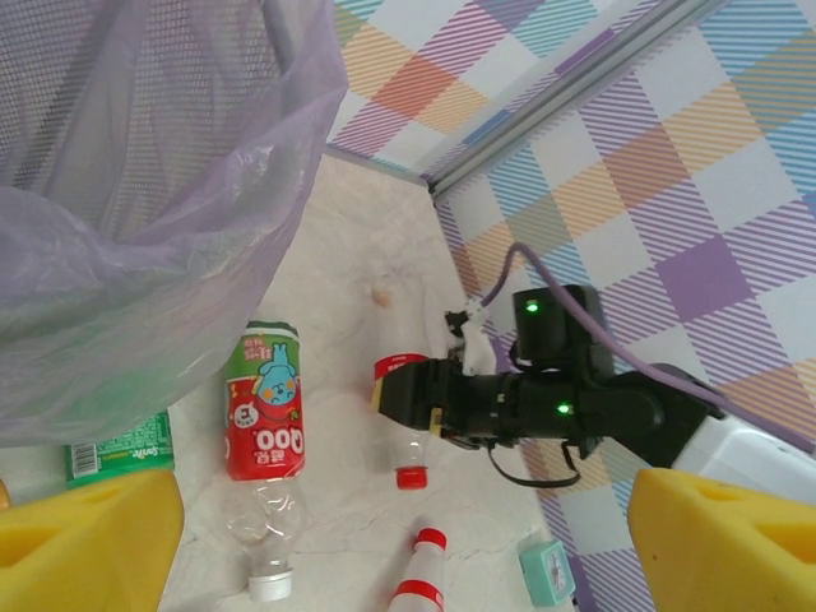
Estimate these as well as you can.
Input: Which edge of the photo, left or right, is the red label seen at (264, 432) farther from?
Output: right
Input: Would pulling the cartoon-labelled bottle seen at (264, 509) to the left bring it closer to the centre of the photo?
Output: no
